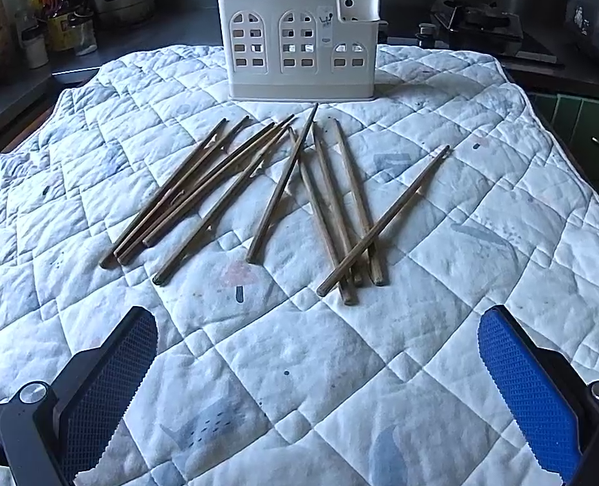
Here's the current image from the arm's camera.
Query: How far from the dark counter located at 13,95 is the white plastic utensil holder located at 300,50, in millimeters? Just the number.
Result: 696
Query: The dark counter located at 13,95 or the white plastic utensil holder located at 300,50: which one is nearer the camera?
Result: white plastic utensil holder
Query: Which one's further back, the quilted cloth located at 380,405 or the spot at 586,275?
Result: spot at 586,275
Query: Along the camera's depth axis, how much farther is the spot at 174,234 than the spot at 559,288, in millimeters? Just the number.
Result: 63
